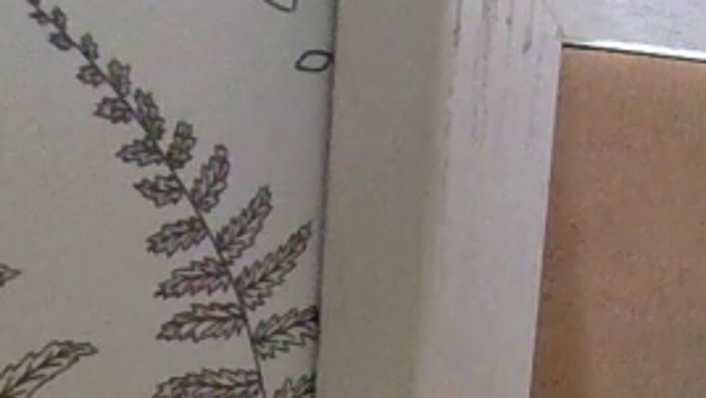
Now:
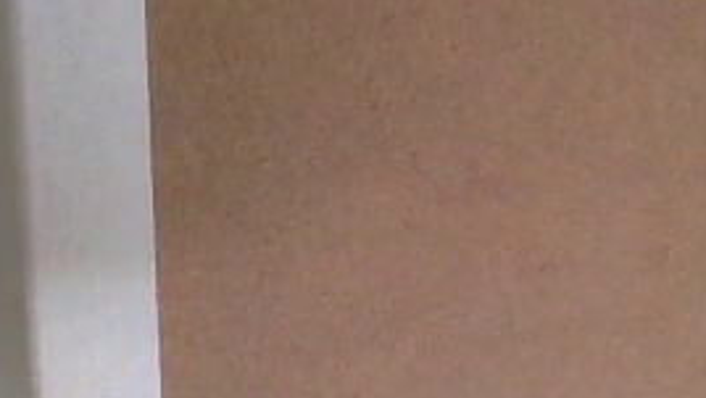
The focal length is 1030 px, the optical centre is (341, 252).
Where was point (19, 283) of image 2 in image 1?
out of view
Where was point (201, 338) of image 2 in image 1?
out of view
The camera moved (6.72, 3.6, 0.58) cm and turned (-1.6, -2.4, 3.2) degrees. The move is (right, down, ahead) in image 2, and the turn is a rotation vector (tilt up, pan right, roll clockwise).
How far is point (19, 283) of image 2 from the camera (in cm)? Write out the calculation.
Match in image 1: out of view, so can't triangulate
Estimated depth: about 11.7 cm
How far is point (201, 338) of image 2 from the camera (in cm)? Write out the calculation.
Match in image 1: out of view, so can't triangulate
Estimated depth: about 14.1 cm
